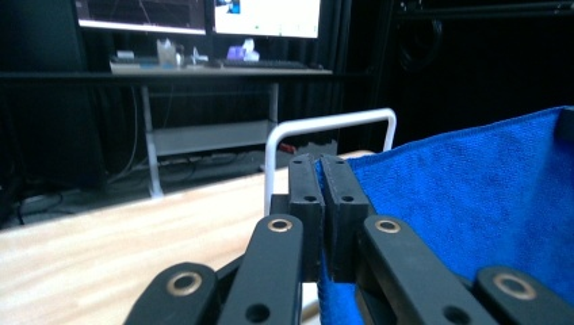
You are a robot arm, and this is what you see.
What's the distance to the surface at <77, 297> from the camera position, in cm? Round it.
around 30 cm

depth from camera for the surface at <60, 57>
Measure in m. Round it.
around 1.26 m

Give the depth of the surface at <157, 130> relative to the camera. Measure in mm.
around 1602 mm

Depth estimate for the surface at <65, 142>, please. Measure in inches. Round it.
around 55 in

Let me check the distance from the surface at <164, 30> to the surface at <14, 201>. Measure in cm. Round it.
around 114 cm

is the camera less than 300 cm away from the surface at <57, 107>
yes

